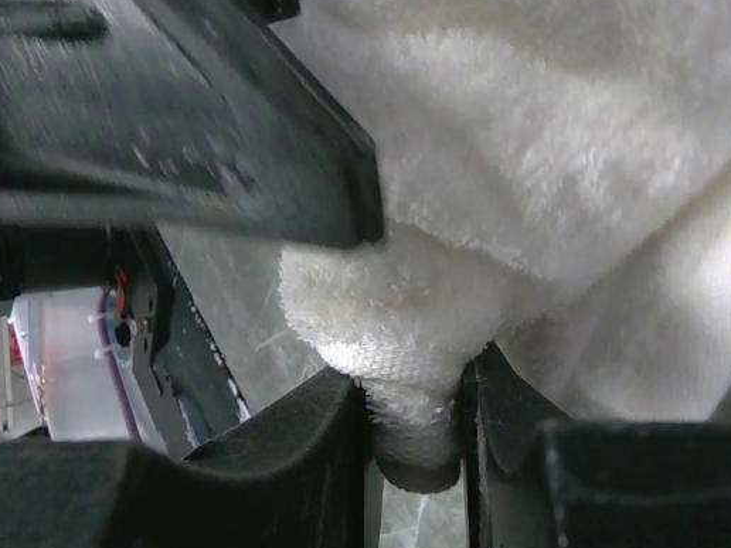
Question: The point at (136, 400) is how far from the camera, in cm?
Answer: The depth is 49.1 centimeters.

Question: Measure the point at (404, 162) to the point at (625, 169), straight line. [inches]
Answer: My estimate is 1.5 inches.

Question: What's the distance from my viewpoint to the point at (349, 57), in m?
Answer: Looks like 0.098 meters.

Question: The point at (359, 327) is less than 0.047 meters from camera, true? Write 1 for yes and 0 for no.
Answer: 0

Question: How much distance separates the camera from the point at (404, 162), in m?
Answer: 0.097 meters or so.

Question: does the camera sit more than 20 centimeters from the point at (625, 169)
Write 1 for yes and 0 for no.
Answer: 0

